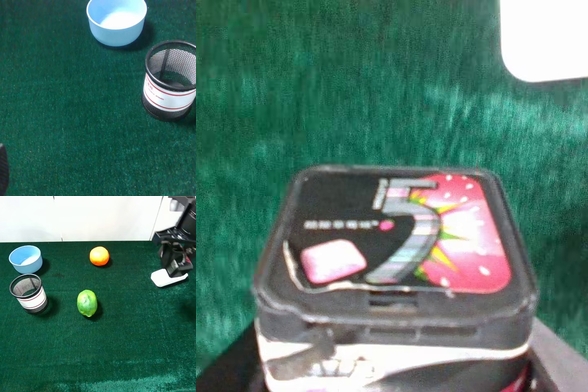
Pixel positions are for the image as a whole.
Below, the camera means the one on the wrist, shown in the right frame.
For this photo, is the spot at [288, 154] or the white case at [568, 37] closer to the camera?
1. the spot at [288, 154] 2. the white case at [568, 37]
2. the white case at [568, 37]
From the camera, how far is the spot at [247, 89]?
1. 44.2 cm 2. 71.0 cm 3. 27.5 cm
3. 27.5 cm
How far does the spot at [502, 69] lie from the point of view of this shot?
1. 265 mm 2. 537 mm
1. 265 mm
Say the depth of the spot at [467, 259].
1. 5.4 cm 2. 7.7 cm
2. 7.7 cm
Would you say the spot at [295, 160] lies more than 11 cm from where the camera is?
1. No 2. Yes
2. Yes
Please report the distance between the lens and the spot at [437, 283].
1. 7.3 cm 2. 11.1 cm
1. 7.3 cm
